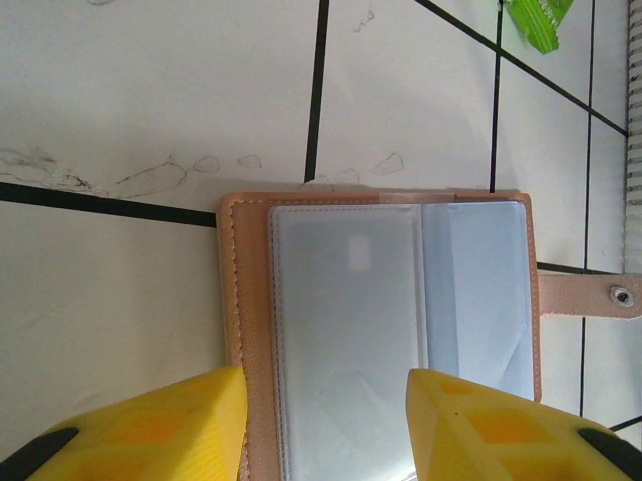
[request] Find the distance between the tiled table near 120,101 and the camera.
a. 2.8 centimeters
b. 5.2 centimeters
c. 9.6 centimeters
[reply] c.
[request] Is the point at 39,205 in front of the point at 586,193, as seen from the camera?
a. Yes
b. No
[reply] a.
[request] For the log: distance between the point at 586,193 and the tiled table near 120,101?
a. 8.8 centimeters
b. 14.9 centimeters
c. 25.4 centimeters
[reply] c.
